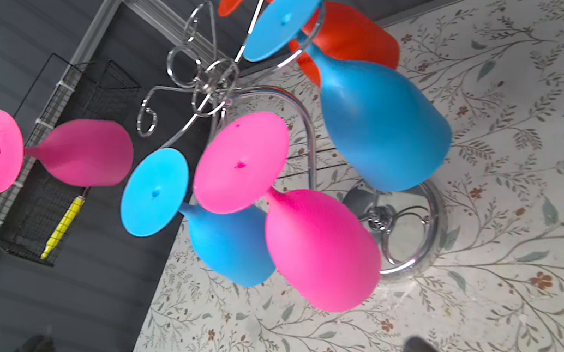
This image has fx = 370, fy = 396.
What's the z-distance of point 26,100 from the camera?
683 millimetres.
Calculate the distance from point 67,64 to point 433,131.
756 millimetres.
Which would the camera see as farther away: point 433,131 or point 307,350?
Point 307,350.
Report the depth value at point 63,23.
733 millimetres.
